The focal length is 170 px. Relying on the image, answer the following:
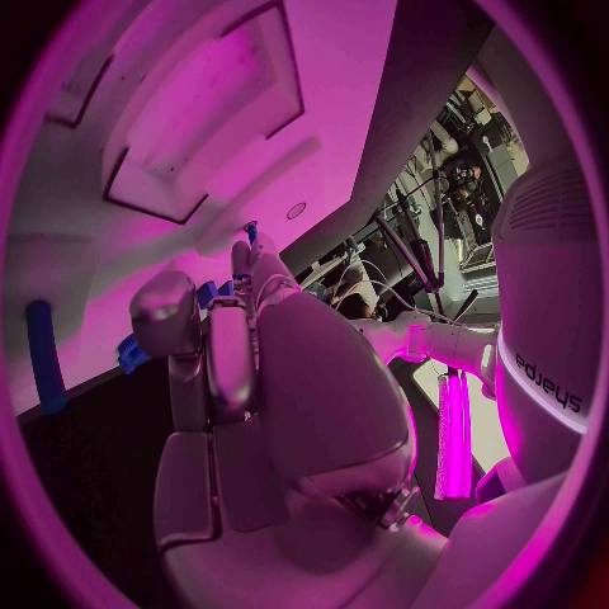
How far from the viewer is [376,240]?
139.8cm

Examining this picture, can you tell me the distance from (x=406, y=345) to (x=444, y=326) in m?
0.122

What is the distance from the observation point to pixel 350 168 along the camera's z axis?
0.515 feet

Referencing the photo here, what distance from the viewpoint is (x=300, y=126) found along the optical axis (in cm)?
7.8

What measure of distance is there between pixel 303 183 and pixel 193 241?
97mm

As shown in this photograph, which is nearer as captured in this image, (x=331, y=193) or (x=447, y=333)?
(x=331, y=193)

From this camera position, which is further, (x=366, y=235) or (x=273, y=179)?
(x=366, y=235)

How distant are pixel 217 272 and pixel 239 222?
67 millimetres

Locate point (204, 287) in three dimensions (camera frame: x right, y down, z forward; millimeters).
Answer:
(-101, -14, 166)

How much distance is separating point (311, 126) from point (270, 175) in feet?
0.120

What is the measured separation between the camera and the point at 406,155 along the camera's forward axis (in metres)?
0.200

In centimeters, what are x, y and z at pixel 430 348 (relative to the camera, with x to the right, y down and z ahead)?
(35.9, 9.7, 38.1)

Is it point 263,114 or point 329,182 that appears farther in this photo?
point 329,182

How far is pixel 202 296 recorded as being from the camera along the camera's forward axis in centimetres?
16.6

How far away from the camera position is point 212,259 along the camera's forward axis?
142 millimetres

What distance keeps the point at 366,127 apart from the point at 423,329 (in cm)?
44.9

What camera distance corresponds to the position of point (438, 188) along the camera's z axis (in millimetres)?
446

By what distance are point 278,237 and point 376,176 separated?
177mm

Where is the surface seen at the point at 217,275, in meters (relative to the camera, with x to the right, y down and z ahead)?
(-0.091, -0.025, 0.176)

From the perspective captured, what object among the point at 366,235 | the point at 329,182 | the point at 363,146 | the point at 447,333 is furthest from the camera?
the point at 366,235

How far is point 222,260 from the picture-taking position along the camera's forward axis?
15.7cm

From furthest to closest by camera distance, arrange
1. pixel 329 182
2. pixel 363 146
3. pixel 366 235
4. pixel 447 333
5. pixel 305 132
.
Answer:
pixel 366 235, pixel 447 333, pixel 329 182, pixel 363 146, pixel 305 132

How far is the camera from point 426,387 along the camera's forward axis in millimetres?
1827
